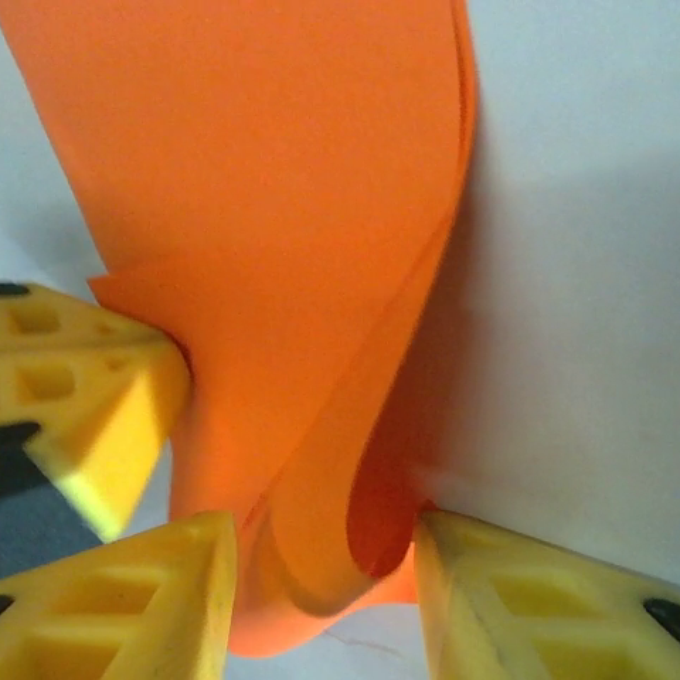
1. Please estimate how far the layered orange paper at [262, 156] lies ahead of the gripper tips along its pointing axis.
Approx. 2.0 cm.
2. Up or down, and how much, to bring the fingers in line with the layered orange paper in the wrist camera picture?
Up: 5.9 cm.
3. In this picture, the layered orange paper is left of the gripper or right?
Left.
